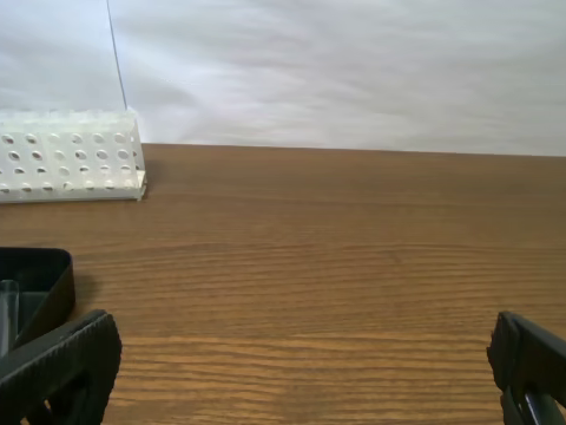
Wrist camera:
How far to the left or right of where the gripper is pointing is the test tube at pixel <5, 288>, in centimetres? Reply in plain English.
Centering the tool tip on the test tube at pixel <5, 288> calls for a sideways translation of 25.9 centimetres to the left.
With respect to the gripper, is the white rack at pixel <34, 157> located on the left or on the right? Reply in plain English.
To grasp the white rack at pixel <34, 157>, the jaws have to slide left.
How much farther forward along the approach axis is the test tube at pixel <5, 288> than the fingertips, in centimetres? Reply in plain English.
For the fingertips to be even with the test tube at pixel <5, 288>, the arm must advance 14.6 centimetres.
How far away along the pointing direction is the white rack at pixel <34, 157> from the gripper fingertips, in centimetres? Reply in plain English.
For the fingertips to be even with the white rack at pixel <34, 157>, the arm must advance 29.1 centimetres.
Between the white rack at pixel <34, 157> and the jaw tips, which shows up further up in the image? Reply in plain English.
In the image, the white rack at pixel <34, 157> appears further up.
